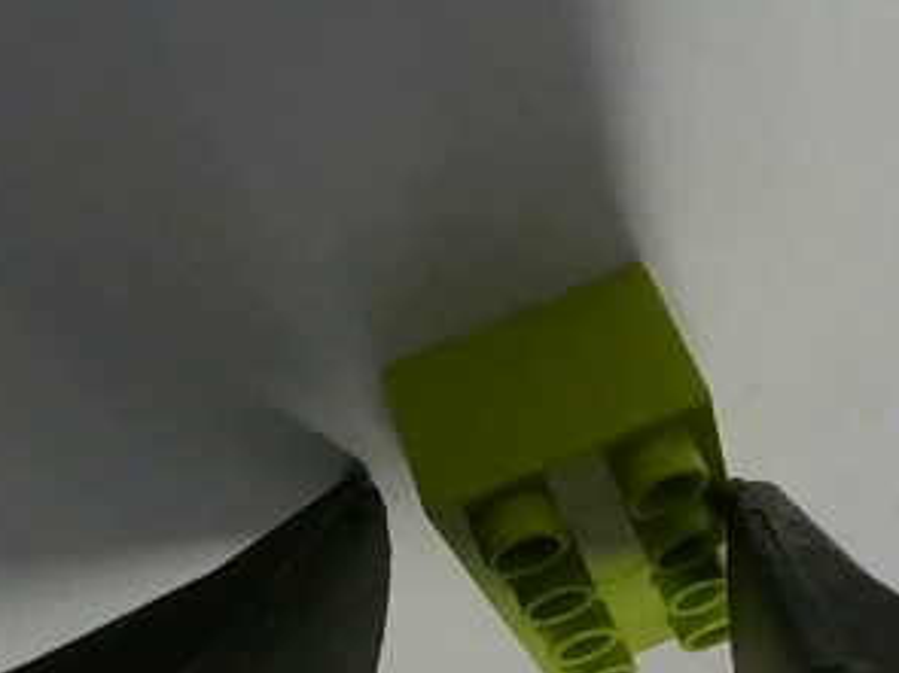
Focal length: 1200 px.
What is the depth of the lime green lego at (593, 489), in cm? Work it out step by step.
Real span ~ 3.2 cm
Edge pixels: (451, 548), (716, 439)
Span in the image = sqrt((716 - 451)**2 + (548 - 439)**2) = 287 px
Depth = focal length * real span / span in the image = 1200 * 3.2 / 287 = 13.4 cm
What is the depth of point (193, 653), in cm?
8.9
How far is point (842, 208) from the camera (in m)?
0.135
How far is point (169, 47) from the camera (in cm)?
8.8
